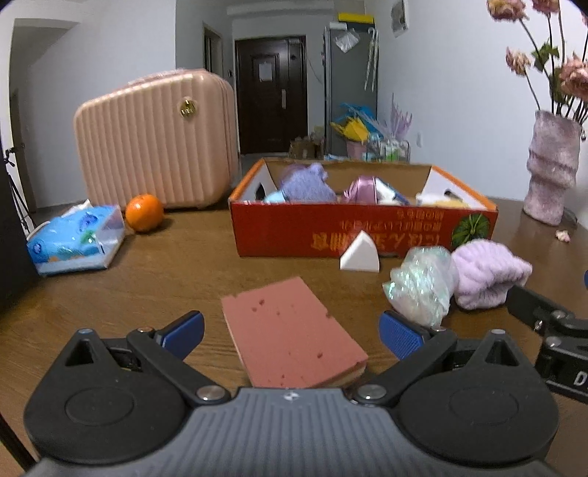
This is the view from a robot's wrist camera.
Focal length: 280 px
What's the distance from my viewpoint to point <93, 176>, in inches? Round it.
About 16 inches
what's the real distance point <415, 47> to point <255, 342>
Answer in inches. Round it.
About 82 inches
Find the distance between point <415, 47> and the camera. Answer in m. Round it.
About 1.40 metres
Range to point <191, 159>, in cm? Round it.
About 41 centimetres
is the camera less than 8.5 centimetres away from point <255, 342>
No
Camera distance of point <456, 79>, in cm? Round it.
About 101 centimetres
